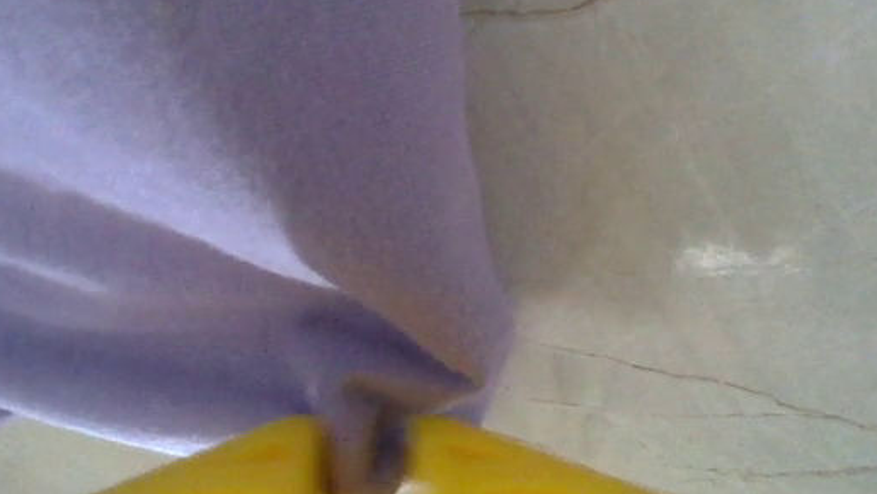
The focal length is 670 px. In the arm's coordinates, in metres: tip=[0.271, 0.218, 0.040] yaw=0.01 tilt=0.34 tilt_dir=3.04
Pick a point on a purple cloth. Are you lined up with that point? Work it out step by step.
Purple cloth: at (149, 196)
Spot straight below the gripper: (365, 450)
Gap right in the image ~ -0.042 m
Gap up in the image ~ 0.026 m
Image right, in the arm's axes = (cos(yaw), sin(yaw)) = (cos(0.01), sin(0.01)) = (1.000, 0.010)
Image up, in the arm's axes = (-sin(yaw), cos(yaw)) = (-0.010, 1.000)
Move = gap right * image right + gap up * image up = -0.042 * (1.000, 0.010) + 0.026 * (-0.010, 1.000) = (-0.042, 0.026) m
Target = tip + move = (0.271, 0.218) + (-0.042, 0.026) = (0.229, 0.244) m
Distance to move = sqrt((-0.042)**2 + 0.026**2) = 0.049 m
Lined up (within 0.02 m)? 0.049 >= 0.02, so no
